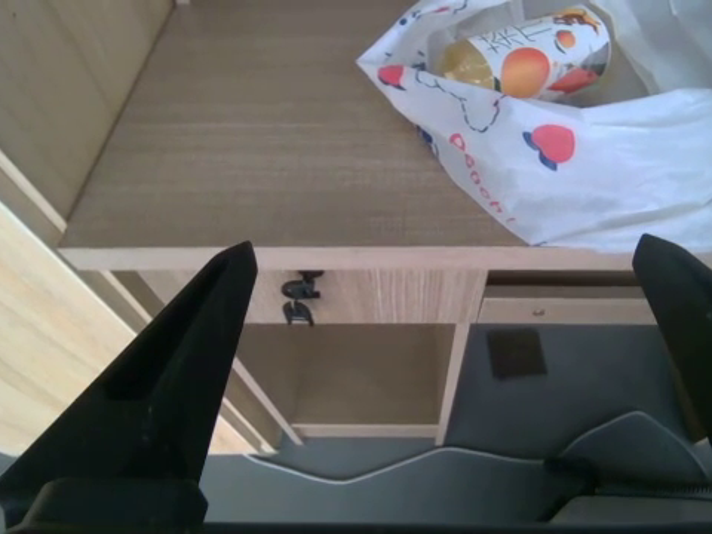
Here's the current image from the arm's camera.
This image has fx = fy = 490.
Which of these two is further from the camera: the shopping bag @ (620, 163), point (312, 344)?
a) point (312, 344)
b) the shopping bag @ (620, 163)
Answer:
a
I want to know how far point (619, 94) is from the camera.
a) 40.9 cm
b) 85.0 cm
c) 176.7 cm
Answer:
a
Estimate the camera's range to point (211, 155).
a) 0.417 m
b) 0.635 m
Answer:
a
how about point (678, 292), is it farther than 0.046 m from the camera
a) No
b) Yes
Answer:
b
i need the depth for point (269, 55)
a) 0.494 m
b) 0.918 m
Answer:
a
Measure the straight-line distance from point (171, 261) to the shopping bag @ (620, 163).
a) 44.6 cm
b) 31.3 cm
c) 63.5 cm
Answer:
b
